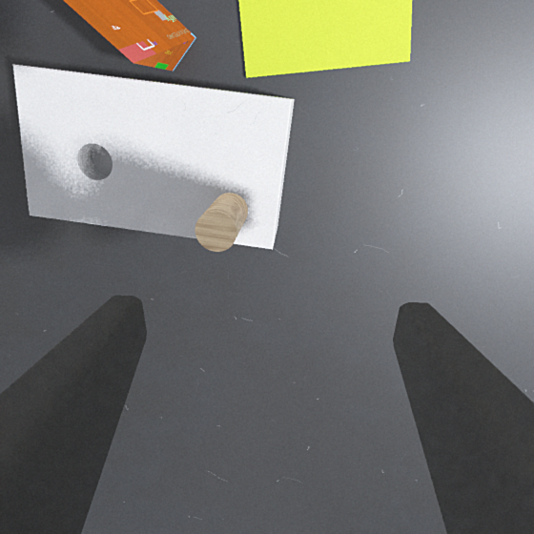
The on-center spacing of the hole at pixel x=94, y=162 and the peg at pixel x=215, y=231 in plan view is 6.0 centimetres.
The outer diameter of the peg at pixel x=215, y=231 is 1.5 centimetres.
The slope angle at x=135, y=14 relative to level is 69°.
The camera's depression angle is 67°.
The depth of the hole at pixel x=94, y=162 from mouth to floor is 1.3 centimetres.
